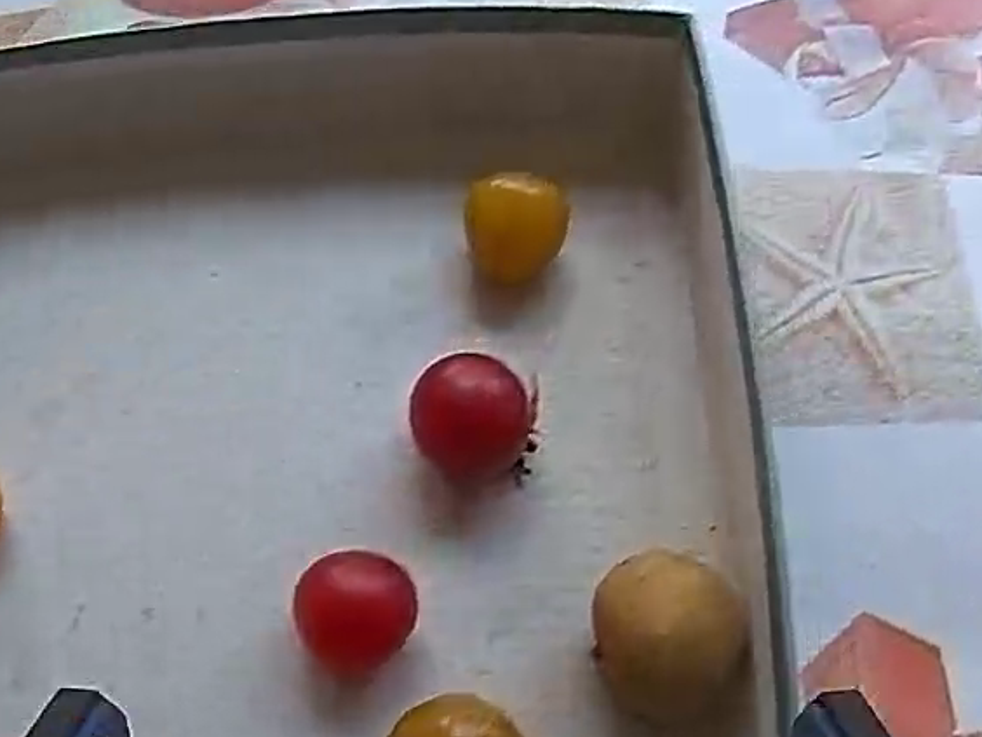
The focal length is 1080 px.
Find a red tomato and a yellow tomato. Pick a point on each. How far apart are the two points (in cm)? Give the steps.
Red tomato: pixel (356, 600), depth ≈ 17.8 cm
Yellow tomato: pixel (519, 215), depth ≈ 20.8 cm
Offset across the image ≈ 7.6 cm
Depth offset = 20.8 - 17.8 = 3.0 cm
Straight-line distance = √(offset across the image² + depth offset²) = √(7.6² + 3.0²) = 8.2 cm
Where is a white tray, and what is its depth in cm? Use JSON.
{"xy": [162, 270], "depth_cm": 22.6}
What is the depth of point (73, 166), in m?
0.24
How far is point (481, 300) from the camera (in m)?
0.22
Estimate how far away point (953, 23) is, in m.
0.25
